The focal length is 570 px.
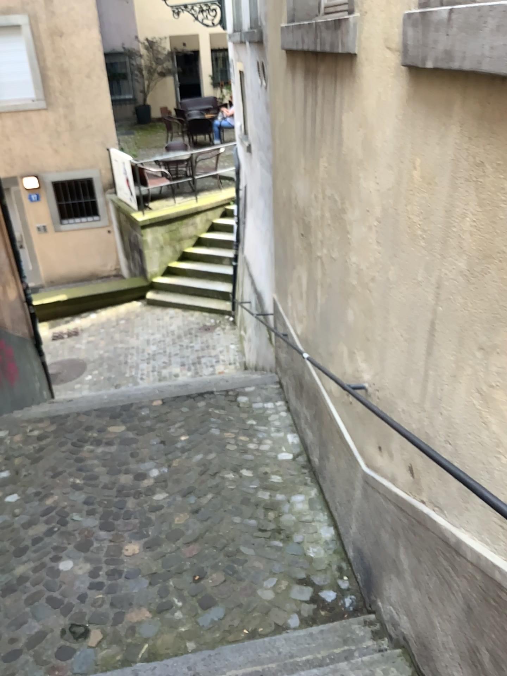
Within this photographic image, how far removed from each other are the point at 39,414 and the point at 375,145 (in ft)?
12.3

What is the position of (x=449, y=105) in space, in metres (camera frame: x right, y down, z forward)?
(0.52, -0.60, 1.50)

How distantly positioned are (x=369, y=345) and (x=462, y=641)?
114 cm

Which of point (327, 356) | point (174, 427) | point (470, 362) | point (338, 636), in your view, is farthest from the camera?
point (174, 427)

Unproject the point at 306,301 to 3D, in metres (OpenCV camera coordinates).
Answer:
(0.34, -0.19, 3.57)

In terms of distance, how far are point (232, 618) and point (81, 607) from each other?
31.6 inches

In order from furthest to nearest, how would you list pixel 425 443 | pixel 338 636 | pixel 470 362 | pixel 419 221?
pixel 338 636 → pixel 425 443 → pixel 419 221 → pixel 470 362

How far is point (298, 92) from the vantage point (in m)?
3.15

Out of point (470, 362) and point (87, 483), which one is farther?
point (87, 483)

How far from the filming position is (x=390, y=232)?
6.73 feet

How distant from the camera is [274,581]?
307cm

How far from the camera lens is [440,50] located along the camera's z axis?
1468 millimetres

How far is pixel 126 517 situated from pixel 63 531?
0.39m

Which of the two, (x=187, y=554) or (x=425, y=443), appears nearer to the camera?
(x=425, y=443)

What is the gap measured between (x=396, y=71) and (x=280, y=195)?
1934 mm

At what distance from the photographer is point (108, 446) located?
4281 millimetres

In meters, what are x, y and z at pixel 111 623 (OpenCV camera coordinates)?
(-0.72, 1.49, 2.89)

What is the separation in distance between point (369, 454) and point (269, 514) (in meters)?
1.18

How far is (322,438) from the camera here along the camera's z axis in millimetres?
3416

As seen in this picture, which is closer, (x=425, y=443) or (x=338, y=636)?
(x=425, y=443)

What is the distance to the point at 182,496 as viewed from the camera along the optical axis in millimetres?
3727

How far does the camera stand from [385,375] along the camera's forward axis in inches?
90.2

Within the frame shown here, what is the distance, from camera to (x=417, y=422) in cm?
201
